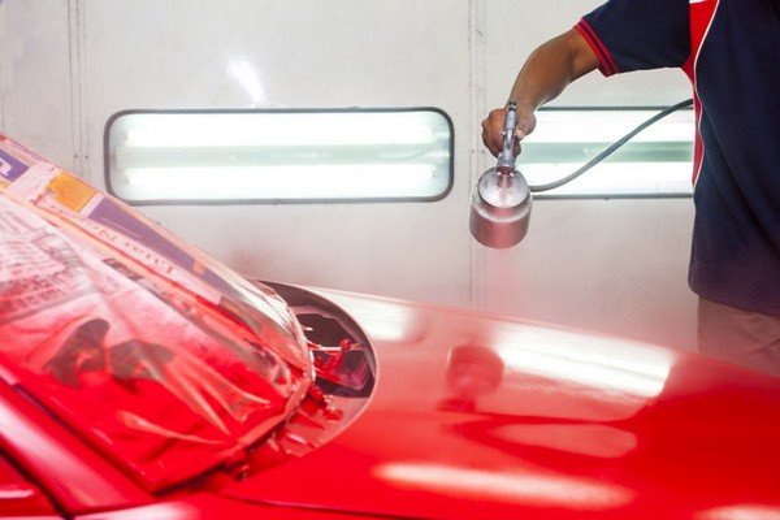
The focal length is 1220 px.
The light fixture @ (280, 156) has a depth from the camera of 15 ft.
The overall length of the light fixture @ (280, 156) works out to 4 ft.
